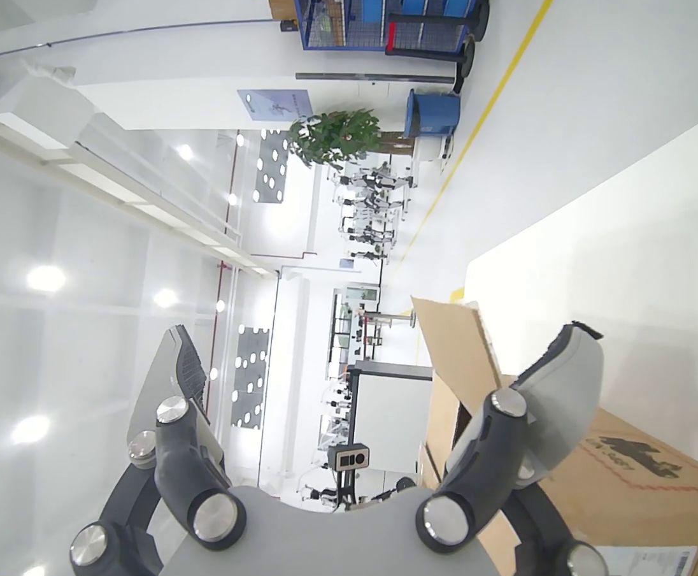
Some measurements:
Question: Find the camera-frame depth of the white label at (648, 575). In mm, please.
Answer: 153 mm

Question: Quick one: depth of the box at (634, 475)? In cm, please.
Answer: 21.1 cm

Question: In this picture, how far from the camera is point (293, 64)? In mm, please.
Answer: 2662 mm

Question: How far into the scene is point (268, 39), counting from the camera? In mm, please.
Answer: 2655 mm

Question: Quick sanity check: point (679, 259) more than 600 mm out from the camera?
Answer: Nope

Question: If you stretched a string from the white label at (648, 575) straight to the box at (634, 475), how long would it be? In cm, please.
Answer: 7.3 cm

